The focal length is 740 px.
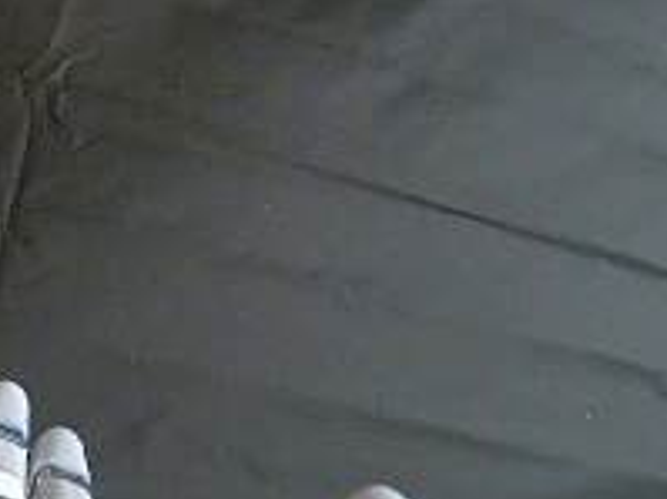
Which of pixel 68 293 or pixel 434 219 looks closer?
pixel 68 293

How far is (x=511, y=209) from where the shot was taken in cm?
74.3

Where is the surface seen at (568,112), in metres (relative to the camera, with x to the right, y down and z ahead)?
(0.183, -0.100, 0.788)

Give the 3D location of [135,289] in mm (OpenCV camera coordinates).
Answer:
(-150, 25, 576)

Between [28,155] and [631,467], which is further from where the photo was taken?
[631,467]

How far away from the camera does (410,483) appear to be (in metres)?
0.65

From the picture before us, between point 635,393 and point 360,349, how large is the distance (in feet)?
0.83

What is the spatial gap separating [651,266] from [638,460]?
0.16m

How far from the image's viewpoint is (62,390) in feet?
1.75

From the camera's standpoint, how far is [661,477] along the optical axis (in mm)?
757

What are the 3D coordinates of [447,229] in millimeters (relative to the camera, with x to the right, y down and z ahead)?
(84, -11, 711)

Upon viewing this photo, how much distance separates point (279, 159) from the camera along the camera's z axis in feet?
2.15

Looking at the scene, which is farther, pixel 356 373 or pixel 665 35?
pixel 665 35

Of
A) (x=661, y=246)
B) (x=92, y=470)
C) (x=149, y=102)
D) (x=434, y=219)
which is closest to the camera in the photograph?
(x=92, y=470)

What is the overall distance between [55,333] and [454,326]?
1.100 ft

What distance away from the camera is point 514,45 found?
77.8cm

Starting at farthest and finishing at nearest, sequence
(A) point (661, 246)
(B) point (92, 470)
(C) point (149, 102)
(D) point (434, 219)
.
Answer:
(A) point (661, 246) > (D) point (434, 219) > (C) point (149, 102) > (B) point (92, 470)

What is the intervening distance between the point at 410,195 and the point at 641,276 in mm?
221

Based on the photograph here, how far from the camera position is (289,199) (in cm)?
65.3

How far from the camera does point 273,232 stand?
640 mm

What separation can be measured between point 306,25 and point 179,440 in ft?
1.11

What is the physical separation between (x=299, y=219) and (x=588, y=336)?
27.1cm

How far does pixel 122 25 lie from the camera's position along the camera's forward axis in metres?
0.62
